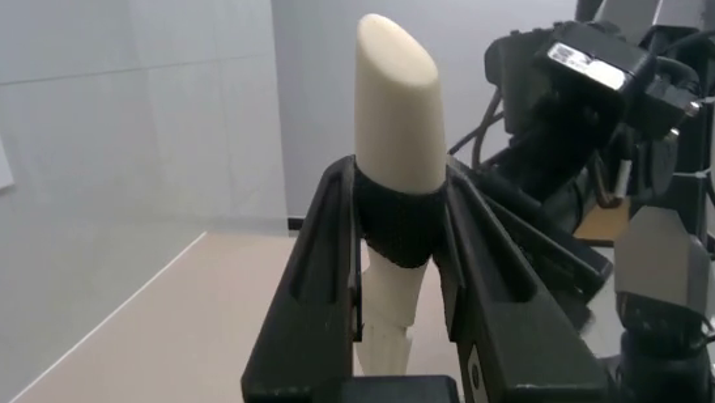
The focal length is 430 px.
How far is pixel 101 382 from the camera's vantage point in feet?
1.88

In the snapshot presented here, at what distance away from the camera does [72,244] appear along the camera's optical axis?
63.2 centimetres

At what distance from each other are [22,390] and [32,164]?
299 millimetres

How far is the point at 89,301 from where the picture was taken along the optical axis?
2.227ft

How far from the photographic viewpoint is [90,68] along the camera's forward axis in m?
0.62

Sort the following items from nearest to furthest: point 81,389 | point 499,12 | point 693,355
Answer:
point 693,355 < point 81,389 < point 499,12

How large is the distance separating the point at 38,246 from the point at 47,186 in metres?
0.08

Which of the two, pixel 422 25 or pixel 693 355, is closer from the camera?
pixel 693 355

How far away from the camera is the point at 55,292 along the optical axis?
24.11 inches

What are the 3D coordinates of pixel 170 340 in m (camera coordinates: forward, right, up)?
(0.656, -0.288, -0.215)

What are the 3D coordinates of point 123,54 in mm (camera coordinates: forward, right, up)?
(682, -378, 238)

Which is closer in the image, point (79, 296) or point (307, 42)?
point (79, 296)

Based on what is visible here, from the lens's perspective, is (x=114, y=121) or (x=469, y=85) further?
(x=469, y=85)

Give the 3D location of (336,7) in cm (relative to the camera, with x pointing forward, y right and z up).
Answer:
(164.8, -8.2, 75.8)

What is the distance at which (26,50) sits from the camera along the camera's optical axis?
20.62 inches

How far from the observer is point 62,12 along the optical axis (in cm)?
55.3

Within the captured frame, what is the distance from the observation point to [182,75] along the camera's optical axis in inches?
33.29

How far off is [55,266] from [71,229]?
2.19 inches

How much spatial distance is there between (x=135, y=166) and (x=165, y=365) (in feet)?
1.12

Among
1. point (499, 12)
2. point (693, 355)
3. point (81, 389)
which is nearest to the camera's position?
point (693, 355)

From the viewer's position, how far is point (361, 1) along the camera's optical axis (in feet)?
5.35

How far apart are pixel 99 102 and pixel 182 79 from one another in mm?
221

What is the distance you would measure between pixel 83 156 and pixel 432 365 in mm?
592
